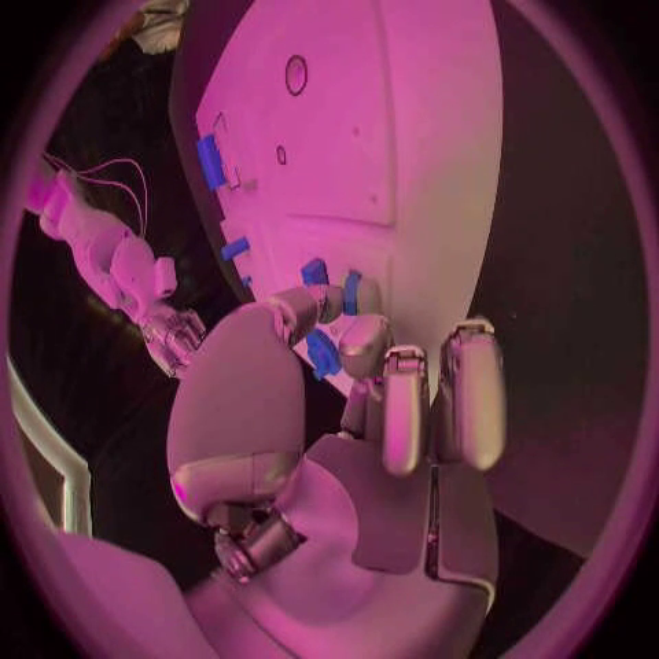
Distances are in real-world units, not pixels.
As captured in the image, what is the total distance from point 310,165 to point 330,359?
16.9 cm

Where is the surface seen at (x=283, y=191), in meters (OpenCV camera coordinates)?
(-0.040, -0.094, 0.136)

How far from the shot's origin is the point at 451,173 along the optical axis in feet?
0.202

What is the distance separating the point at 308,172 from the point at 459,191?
9.3 centimetres

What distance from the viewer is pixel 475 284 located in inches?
3.07

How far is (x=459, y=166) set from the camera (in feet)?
0.188

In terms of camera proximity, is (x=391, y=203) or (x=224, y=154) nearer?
(x=391, y=203)

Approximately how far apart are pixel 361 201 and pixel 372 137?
2.9cm

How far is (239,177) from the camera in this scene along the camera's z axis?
148 mm

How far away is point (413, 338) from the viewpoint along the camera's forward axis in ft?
0.415

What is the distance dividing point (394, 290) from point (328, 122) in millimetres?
93

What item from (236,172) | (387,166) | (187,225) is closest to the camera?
(387,166)

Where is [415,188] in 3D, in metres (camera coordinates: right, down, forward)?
(0.042, -0.057, 0.077)

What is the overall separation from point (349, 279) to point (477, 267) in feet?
0.259

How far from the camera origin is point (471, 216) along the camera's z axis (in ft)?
0.212

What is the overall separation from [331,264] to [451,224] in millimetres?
90

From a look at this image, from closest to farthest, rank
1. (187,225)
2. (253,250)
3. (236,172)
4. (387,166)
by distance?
(387,166) < (236,172) < (253,250) < (187,225)

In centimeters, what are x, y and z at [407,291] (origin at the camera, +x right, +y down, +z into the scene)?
(4.8, -2.0, 11.2)

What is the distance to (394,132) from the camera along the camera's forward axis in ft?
0.218

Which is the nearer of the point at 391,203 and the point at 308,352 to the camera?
the point at 391,203

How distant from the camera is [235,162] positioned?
141mm

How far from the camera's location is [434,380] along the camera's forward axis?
0.439 feet

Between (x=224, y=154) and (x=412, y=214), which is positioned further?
(x=224, y=154)
